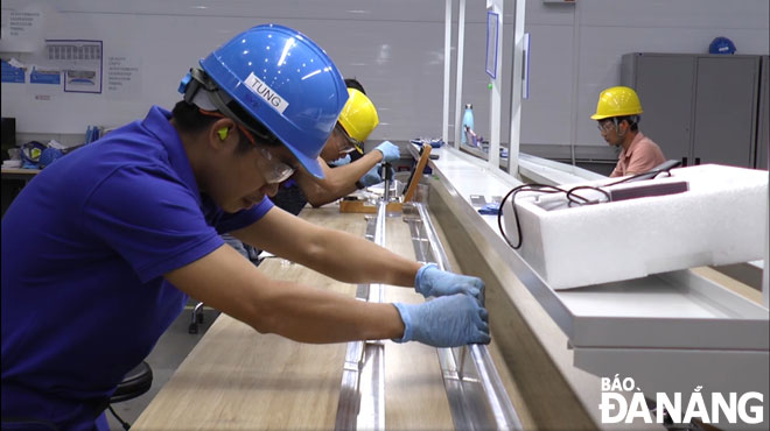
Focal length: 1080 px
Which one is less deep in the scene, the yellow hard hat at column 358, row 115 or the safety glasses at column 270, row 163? The safety glasses
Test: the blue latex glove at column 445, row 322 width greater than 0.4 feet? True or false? False
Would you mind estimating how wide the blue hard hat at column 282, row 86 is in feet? 0.6 feet
